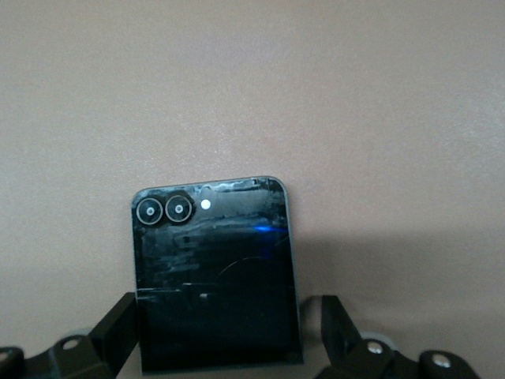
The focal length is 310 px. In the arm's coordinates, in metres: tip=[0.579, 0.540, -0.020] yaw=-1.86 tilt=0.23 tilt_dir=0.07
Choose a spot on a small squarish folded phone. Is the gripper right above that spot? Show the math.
Small squarish folded phone: at (214, 277)
Where the gripper would land: (234, 301)
Gap right in the image ~ -0.004 m
Gap up in the image ~ 0.018 m
Image right, in the arm's axes = (cos(yaw), sin(yaw)) = (cos(-1.86), sin(-1.86)) = (-0.285, -0.958)
Image up, in the arm's axes = (-sin(yaw), cos(yaw)) = (0.958, -0.285)
Move = gap right * image right + gap up * image up = -0.004 * (-0.285, -0.958) + 0.018 * (0.958, -0.285) = (0.018, -0.001) m
Goal = tip + move = (0.579, 0.540) + (0.018, -0.001) = (0.597, 0.539) m
Distance to move = sqrt(0.018**2 + (-0.001)**2) = 0.018 m
Lined up (within 0.02 m)? 0.018 < 0.02, so yes
